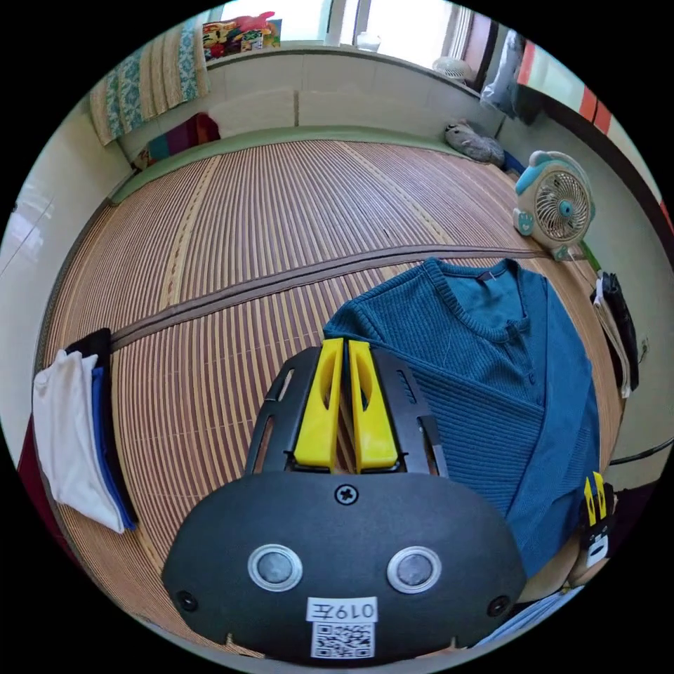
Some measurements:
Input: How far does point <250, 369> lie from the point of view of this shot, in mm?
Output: 205 millimeters.
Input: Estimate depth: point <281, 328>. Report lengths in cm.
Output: 22.5 centimeters.
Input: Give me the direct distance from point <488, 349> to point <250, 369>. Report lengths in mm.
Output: 299 millimeters.
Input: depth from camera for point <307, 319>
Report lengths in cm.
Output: 23.1 centimeters.
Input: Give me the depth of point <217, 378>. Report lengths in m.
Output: 0.199 meters.
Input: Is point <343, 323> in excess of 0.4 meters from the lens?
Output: No.
